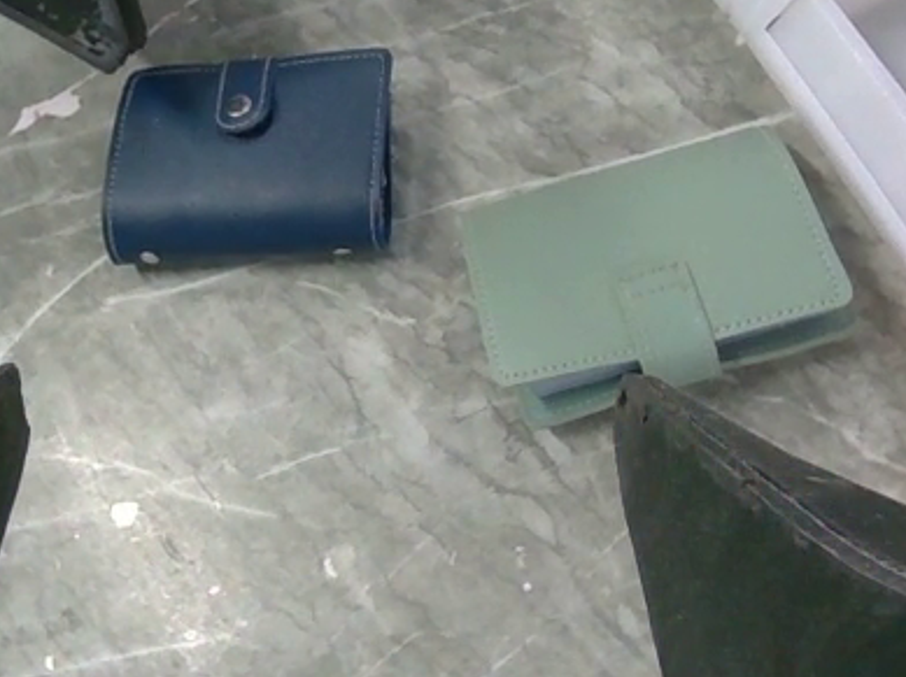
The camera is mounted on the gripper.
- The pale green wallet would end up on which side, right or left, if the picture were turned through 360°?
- right
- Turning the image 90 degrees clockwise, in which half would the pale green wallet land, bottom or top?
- bottom
